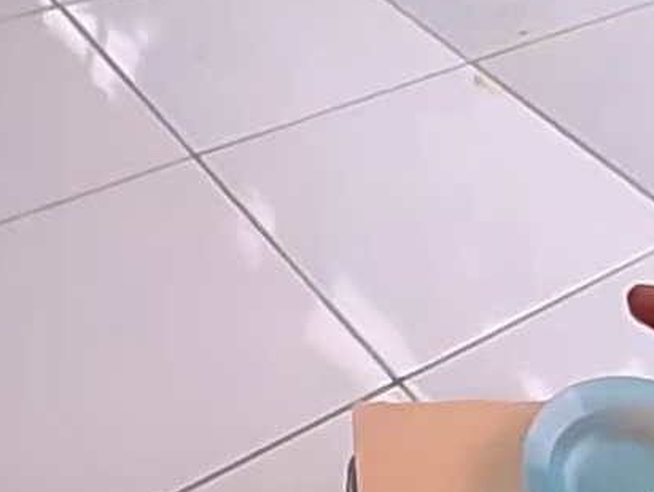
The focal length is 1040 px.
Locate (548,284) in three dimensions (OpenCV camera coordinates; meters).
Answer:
(0.235, 0.040, 1.087)

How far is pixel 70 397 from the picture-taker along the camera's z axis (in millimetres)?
955

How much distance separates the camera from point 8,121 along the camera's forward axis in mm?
1624

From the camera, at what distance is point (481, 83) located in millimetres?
1266

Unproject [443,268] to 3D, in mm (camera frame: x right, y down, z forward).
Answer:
(126, 24, 1114)

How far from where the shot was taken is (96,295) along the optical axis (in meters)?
0.997

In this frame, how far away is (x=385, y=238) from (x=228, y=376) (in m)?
0.253

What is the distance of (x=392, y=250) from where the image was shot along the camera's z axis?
112.4 centimetres

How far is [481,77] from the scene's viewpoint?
127.8 cm

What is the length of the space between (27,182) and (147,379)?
30.34 inches

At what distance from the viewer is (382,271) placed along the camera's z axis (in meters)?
1.127

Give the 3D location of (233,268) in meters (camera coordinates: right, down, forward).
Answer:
(-0.088, 0.021, 1.010)

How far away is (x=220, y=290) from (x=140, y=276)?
7.5 centimetres

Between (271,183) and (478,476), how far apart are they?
0.636m

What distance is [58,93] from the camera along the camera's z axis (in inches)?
64.74

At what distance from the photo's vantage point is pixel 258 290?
39.55 inches
